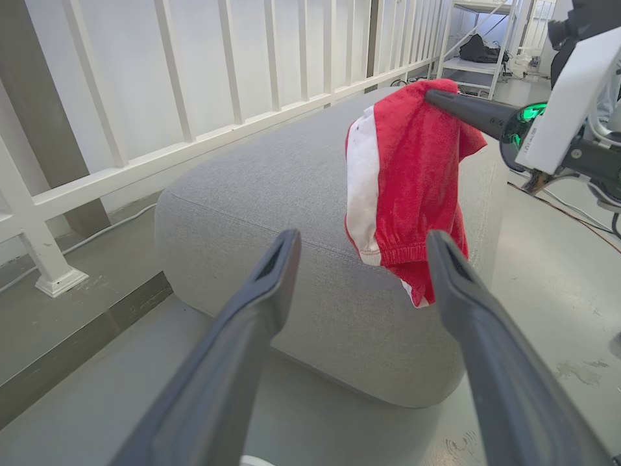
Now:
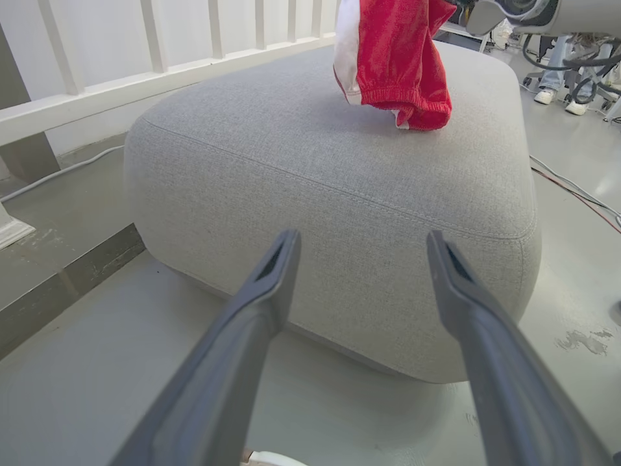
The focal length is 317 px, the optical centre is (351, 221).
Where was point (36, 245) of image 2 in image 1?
[88, 289]
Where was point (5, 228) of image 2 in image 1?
[66, 276]
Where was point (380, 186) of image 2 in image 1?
[339, 239]
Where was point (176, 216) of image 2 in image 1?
[192, 265]
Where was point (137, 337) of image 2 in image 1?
[163, 365]
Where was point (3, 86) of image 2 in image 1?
[67, 162]
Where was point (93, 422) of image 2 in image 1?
[125, 434]
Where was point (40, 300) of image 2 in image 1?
[90, 334]
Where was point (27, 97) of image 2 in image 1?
[86, 171]
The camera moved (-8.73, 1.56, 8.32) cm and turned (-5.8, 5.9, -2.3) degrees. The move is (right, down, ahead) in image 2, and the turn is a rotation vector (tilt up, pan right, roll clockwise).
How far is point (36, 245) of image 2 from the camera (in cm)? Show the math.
Match in image 1: (88, 289)
Lens distortion: too large to triangulate
Estimated depth ≈ 49.1 cm
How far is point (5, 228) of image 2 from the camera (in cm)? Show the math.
Match in image 1: (66, 276)
Lens distortion: too large to triangulate
Estimated depth ≈ 48.1 cm
